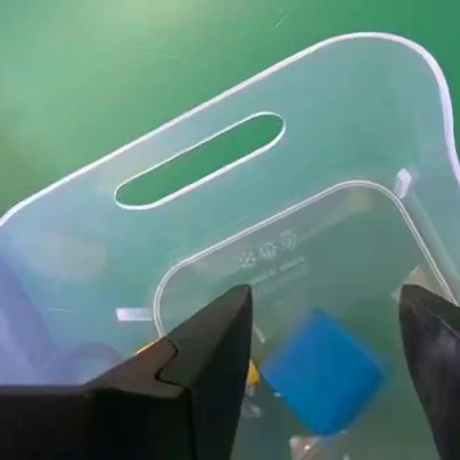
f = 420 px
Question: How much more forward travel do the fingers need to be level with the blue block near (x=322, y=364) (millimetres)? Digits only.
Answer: 25

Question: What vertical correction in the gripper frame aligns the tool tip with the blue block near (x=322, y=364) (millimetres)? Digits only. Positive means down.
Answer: 38

